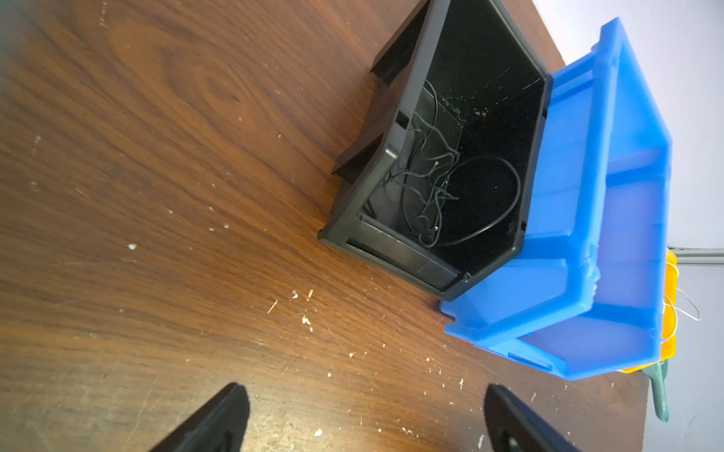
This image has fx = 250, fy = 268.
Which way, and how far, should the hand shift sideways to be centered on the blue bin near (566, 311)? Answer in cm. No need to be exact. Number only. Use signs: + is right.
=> +12
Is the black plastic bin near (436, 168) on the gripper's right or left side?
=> right
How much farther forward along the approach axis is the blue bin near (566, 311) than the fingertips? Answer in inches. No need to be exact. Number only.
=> 2
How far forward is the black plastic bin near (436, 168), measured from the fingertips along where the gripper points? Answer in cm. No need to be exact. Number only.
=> 19
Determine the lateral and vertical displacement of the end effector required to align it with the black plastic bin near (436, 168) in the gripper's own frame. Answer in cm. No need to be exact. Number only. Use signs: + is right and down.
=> +7, -4
